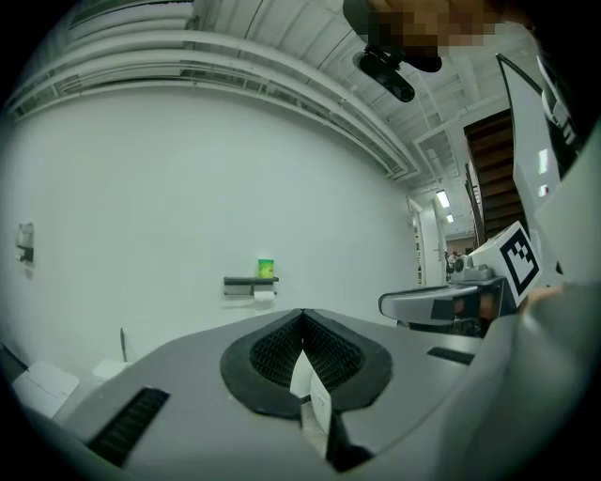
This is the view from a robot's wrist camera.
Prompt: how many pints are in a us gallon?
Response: 8 pints

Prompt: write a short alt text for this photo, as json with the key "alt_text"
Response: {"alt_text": "fisheye view past a gripper towards a plain wall with a small shelf, with pipes along the ceiling"}

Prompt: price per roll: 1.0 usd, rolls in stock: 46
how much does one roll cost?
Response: one roll costs 1.0 usd.

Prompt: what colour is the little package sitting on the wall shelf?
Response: it's mostly green with some yellow.

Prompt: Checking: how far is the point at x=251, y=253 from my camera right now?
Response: About 796 mm

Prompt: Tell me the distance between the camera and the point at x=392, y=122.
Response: About 1325 mm

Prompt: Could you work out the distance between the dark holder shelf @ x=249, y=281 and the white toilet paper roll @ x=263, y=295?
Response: About 107 mm

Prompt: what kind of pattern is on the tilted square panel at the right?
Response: a black and white square marker

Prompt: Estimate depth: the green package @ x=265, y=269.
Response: About 745 mm

